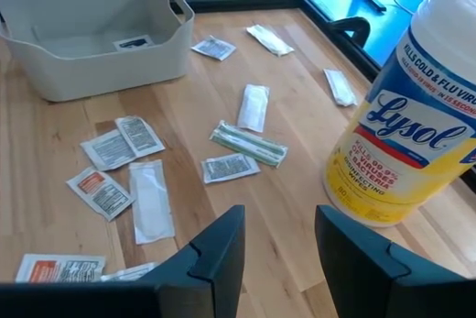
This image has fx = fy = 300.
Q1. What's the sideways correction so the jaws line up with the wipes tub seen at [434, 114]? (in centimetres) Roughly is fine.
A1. The off-center distance of the wipes tub seen at [434, 114] from the gripper centerline is 11 centimetres right.

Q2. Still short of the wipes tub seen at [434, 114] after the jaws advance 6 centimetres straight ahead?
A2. yes

